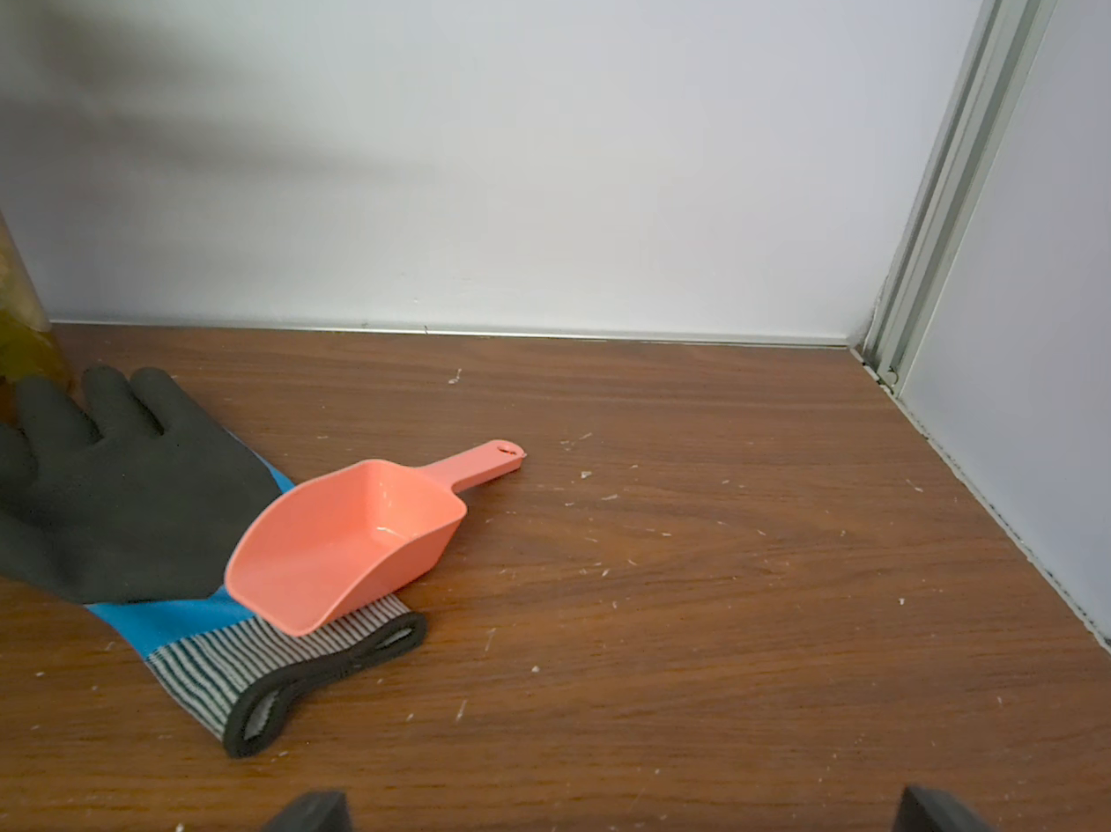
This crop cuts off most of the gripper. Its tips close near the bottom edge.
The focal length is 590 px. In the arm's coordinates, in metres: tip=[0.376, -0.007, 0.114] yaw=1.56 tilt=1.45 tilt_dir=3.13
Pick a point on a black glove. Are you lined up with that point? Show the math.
Black glove: pixel (93, 498)
Going straight down, the gripper lands: below the image
Error right in the image ≈ -0.226 m
Error up in the image ≈ 0.167 m
Image right, in the arm's axes = (cos(yaw), sin(yaw)) = (cos(1.56), sin(1.56)) = (0.011, 1.000)
Image up, in the arm's axes = (-sin(yaw), cos(yaw)) = (-1.000, 0.011)
Move = error right × image right + error up × image up = -0.226 × (0.011, 1.000) + 0.167 × (-1.000, 0.011) = (-0.169, -0.224) m
New position = tip + move = (0.376, -0.007) + (-0.169, -0.224) = (0.207, -0.231) m
Length of the move = √((-0.169)² + (-0.224)²) = 0.281 m
Lined up (within 0.02 m)? 0.281 ≥ 0.02, so no
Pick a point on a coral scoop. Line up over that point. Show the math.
Coral scoop: pixel (349, 545)
Going straight down, the gripper lands: below the image
Error right in the image ≈ -0.104 m
Error up in the image ≈ 0.145 m
Image right, in the arm's axes = (cos(yaw), sin(yaw)) = (cos(1.56), sin(1.56)) = (0.011, 1.000)
Image up, in the arm's axes = (-sin(yaw), cos(yaw)) = (-1.000, 0.011)
Move = error right × image right + error up × image up = -0.104 × (0.011, 1.000) + 0.145 × (-1.000, 0.011) = (-0.146, -0.102) m
New position = tip + move = (0.376, -0.007) + (-0.146, -0.102) = (0.230, -0.109) m
Length of the move = √((-0.146)² + (-0.102)²) = 0.178 m
Lined up before moving (within 0.02 m)? 0.178 ≥ 0.02, so no
